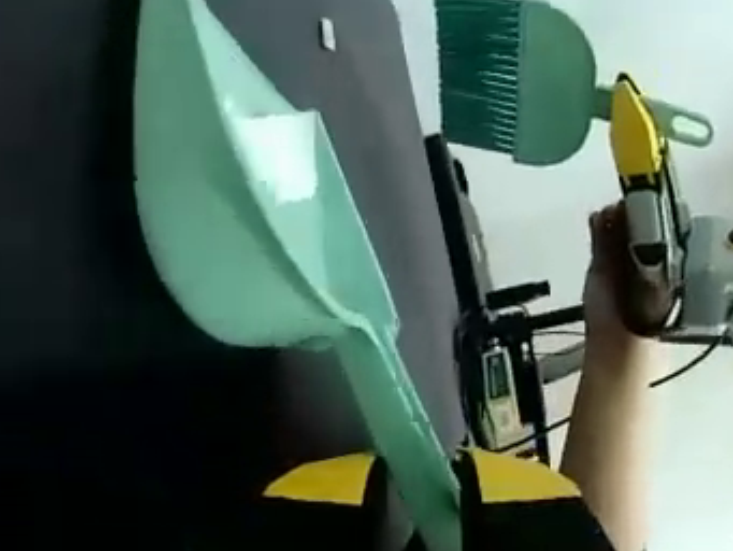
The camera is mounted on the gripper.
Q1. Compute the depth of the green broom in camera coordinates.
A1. approx. 268 mm

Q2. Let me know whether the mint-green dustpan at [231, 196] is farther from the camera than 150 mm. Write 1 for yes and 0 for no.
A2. 0

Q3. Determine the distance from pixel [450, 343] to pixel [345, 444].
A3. approx. 360 mm

